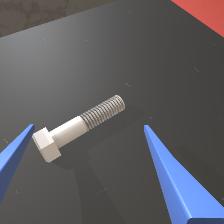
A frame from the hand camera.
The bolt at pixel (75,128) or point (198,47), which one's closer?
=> the bolt at pixel (75,128)
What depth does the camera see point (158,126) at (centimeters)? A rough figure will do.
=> around 22 centimeters
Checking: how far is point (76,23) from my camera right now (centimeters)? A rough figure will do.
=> around 31 centimeters
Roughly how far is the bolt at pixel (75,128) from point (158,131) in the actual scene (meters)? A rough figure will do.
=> around 0.09 meters
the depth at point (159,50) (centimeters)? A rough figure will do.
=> around 29 centimeters
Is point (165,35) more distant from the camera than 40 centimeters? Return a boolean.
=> false
